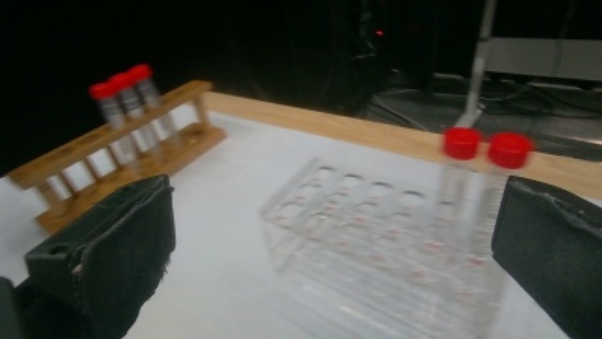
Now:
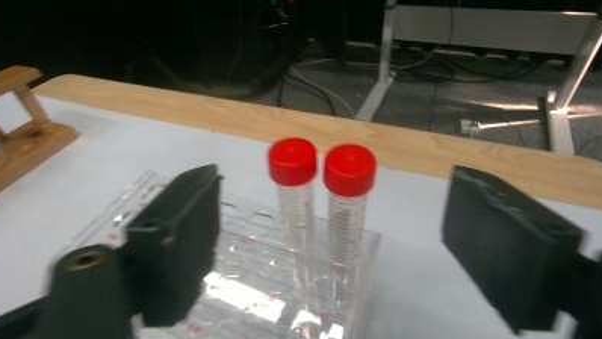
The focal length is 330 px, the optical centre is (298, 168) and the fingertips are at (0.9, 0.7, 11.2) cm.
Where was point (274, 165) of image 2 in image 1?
[449, 144]
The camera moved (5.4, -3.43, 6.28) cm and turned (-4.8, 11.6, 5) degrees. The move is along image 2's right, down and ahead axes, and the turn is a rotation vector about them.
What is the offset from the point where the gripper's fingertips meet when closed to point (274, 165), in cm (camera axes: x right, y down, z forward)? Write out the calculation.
Same point in image 1: (449, 144)
Lens distortion: small
Without the rotation = (449, 144) rotated by (4.8, -11.6, -5) degrees = (372, 109)
Shift in x = 372 - 274 = 98 px
Pixels from centre = 372 - 298 = 74 px
Depth = (focal length * move right - pixels from centre * move ahead) / shift = (330 * 5.4 - 74 * 6.28) / 98 = (1782 - 464.72) / 98 = 1317.28 / 98 = 13.4 cm
Right of the camera = (x - centre x) * depth / focal length = (274 - 298) * 13.4 / 330 = -1.0 cm
Down from the camera = (y - centre y) * depth / focal length = (165 - 168) * 13.4 / 330 = -0.1 cm
Offset = (right, down, depth) - fingertips = (-1.0, -0.1, 13.4) - (0.9, 0.7, 11.2) = (-1.9, -0.8, 2.2) cm
Between the fingers? no
